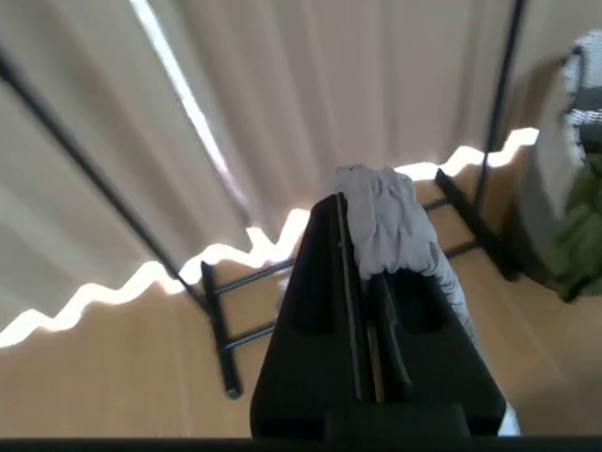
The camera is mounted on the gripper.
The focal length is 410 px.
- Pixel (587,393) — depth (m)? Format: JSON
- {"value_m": 0.822}
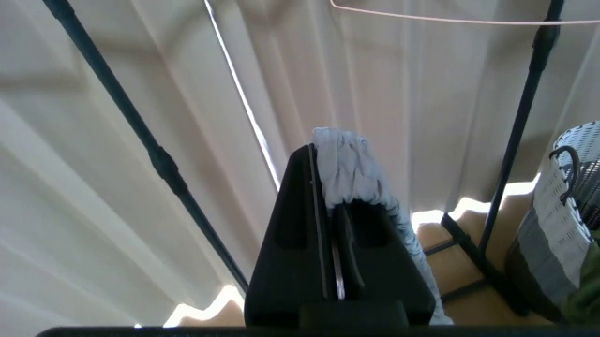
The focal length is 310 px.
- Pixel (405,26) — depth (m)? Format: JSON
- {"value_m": 0.655}
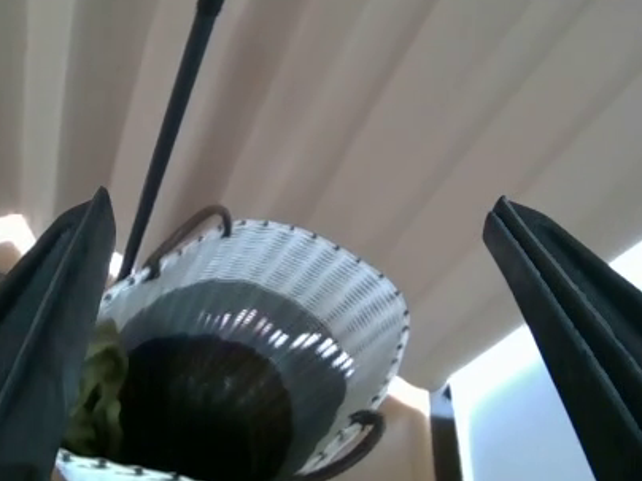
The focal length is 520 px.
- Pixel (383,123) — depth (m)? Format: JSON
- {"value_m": 0.871}
